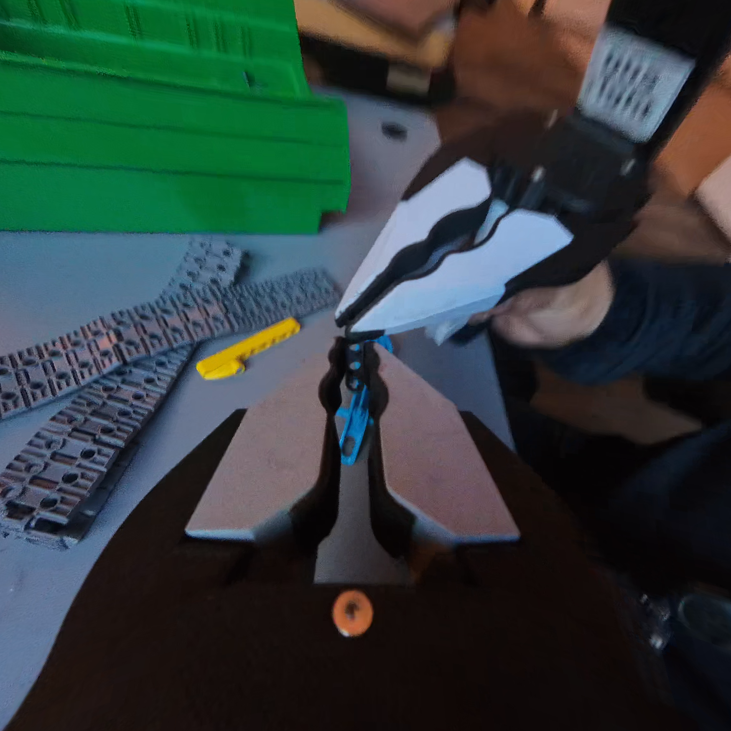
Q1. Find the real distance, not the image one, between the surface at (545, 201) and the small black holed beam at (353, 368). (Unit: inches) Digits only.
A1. 4.5

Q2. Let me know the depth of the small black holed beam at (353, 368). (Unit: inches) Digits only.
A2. 5.9

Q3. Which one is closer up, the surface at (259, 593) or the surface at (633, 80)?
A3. surface at (259, 593)

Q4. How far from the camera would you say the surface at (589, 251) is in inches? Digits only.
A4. 5.6

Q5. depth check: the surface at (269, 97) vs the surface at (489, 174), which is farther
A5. surface at (269, 97)

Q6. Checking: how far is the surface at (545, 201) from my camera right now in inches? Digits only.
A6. 6.2

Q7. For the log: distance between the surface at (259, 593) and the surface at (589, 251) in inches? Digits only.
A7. 6.5

